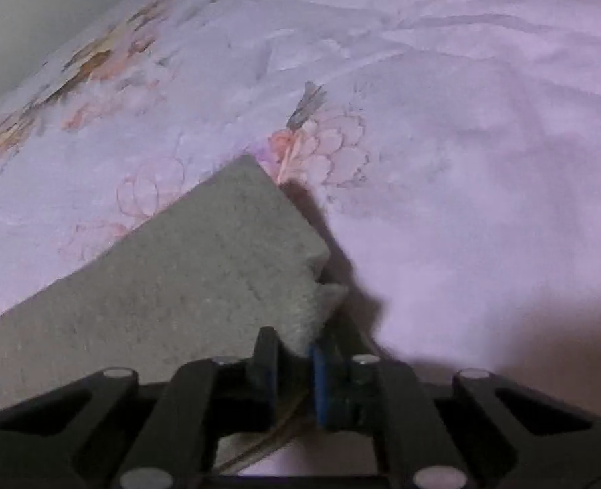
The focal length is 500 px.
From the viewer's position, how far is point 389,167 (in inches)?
8.50

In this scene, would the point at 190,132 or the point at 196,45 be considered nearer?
the point at 190,132

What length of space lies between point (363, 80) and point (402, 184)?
0.336 ft

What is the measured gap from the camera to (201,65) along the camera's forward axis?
429mm

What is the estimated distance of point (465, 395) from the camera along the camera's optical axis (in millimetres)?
86

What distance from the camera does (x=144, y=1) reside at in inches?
37.81

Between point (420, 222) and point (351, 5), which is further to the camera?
point (351, 5)

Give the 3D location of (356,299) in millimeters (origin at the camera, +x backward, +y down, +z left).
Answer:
(-179, 20, -20)

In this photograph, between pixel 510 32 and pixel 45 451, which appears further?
pixel 510 32

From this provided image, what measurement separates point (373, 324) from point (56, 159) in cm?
40.7

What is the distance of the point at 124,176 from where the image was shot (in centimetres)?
33.8

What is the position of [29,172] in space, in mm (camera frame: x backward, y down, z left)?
(-474, -74, 288)

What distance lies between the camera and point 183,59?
0.47 m

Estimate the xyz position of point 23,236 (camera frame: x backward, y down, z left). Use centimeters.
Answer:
(-36.0, -0.5, 22.3)

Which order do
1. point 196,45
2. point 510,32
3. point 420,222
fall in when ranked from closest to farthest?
1. point 420,222
2. point 510,32
3. point 196,45

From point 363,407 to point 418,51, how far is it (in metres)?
0.24

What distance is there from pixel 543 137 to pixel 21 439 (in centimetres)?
20.2

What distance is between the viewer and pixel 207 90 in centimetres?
38.0

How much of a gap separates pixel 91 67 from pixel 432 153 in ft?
2.14

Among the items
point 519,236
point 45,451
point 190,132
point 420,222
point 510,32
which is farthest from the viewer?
point 190,132

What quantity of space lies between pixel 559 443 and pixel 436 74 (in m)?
0.23

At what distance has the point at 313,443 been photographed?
0.14 meters

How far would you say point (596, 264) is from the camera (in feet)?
0.47
